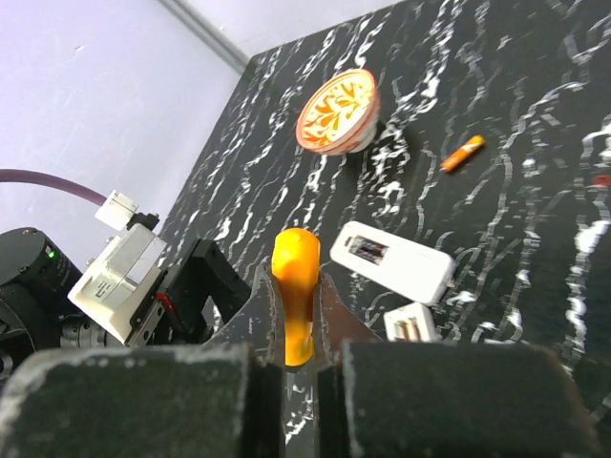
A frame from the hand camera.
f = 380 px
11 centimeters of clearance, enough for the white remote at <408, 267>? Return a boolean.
true

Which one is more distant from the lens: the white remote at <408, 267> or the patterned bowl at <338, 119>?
the patterned bowl

